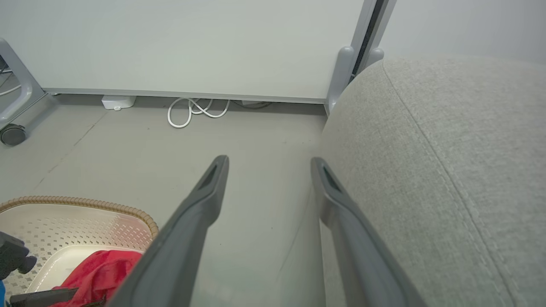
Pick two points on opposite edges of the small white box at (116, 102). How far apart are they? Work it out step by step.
True size ≈ 9.7 cm
Endpoints: (102, 102), (133, 103)
Size in the image = √((133 − 102)² + (103 − 102)²) = 31 px
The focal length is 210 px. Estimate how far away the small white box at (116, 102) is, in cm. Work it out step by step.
Distance = focal length × true size ÷ size in the image = 210 × 9.7 ÷ 31 = 65.7 cm
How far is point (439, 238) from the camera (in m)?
0.127
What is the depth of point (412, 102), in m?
0.200
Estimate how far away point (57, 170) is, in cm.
52.1
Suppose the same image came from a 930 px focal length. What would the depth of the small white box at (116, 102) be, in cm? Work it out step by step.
Distance = focal length × true size ÷ size in the image = 930 × 9.7 ÷ 31 = 291.0 cm
